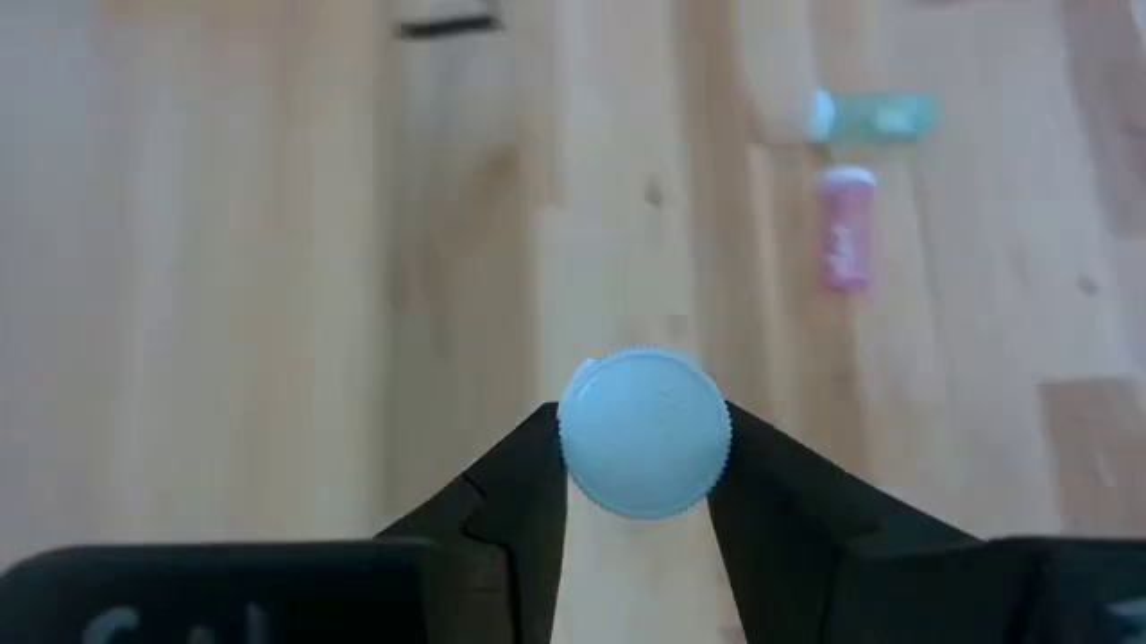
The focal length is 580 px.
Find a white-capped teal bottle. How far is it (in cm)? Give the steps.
Location: (856, 117)
Endpoints: (810, 115), (935, 120)
Apparent span = √((935 − 810)² + (120 − 115)²) = 125 px
True span ≈ 7.1 cm
Distance from the camera = focal length × true span / apparent span = 580 × 7.1 / 125 = 32.9 cm
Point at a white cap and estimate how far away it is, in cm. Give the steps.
Location: (641, 410)
Endpoints: (559, 432), (729, 432)
Apparent span = 729 − 559 = 170 px
True span ≈ 2.6 cm
Distance from the camera = focal length × true span / apparent span = 580 × 2.6 / 170 = 8.9 cm
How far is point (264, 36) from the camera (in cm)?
38.8
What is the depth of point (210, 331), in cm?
34.8
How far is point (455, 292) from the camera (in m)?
0.337
